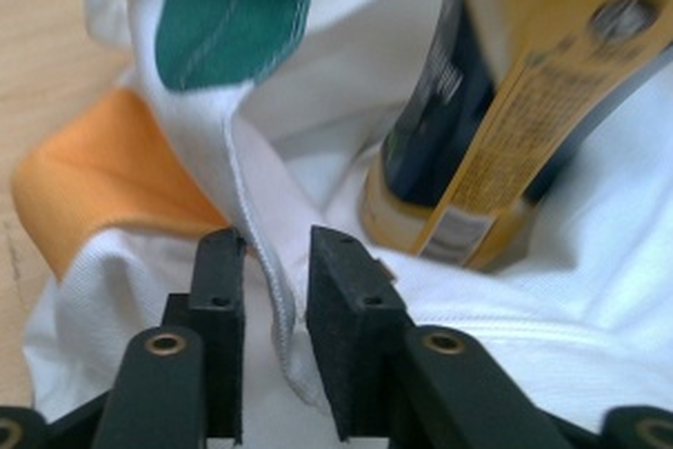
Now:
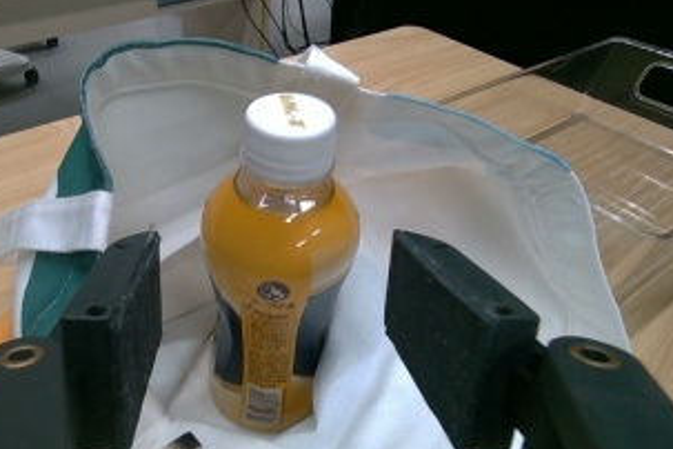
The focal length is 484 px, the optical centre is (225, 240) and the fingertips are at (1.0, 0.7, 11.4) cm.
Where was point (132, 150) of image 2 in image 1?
out of view
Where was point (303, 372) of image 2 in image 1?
[530, 194]
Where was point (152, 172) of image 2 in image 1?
out of view
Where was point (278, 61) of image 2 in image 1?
out of view
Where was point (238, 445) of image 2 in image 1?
[455, 282]
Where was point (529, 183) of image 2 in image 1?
out of view
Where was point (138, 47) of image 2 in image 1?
out of view
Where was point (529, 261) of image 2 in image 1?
out of view
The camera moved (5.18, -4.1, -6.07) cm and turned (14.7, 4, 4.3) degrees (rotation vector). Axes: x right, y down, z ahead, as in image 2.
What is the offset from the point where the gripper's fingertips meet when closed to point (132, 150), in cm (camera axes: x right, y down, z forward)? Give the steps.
In image 1: out of view, so can't triangulate
Depth ≈ 23.6 cm
Right of the camera = (x - centre x) · depth / focal length = (132 - 225) · 23.6 / 484 = -4.5 cm
Down from the camera = (y - centre y) · depth / focal length = (150 - 240) · 23.6 / 484 = -4.4 cm
Offset = (right, down, depth) - fingertips = (-4.5, -4.4, 23.6) - (1.0, 0.7, 11.4) = (-5.5, -5.1, 12.2) cm
Between the fingers? no
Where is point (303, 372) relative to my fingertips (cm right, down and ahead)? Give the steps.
In image 1: (530, 194)
Lens distortion: small
Without the rotation = (530, 194) rotated by (-14.7, -4, -4.3) degrees = (486, 297)
Disparity in x = 486 - 303 = 183 px
Pixels from centre = 486 - 225 = 261 px
Depth = (focal length · move right - pixels from centre · move ahead) / disparity = (484 · 5.18 - 261 · (-6.07)) / 183 = (2507.12 - (-1584.27)) / 183 = 4091.39 / 183 = 22.4 cm
Right of the camera = (x - centre x) · depth / focal length = (303 - 225) · 22.4 / 484 = 3.6 cm
Down from the camera = (y - centre y) · depth / focal length = (372 - 240) · 22.4 / 484 = 6.1 cm
Offset = (right, down, depth) - fingertips = (3.6, 6.1, 22.4) - (1.0, 0.7, 11.4) = (2.6, 5.4, 11.0) cm
Between the fingers? no
